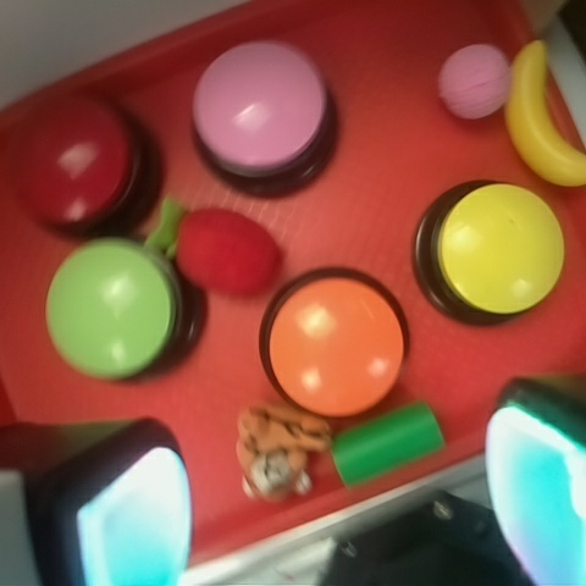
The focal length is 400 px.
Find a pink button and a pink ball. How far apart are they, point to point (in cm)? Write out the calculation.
Pink button: at (260, 106), depth ≈ 21.7 cm
Pink ball: at (475, 82), depth ≈ 22.5 cm
Gap across the image ≈ 12.3 cm
Depth gap = 22.5 − 21.7 = 0.8 cm
Straight-line distance = √(gap across the image² + depth gap²) = √(12.3² + 0.8²) = 12.3 cm
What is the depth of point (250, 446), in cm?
22.6
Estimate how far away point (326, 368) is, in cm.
21.4
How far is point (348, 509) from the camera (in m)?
0.242
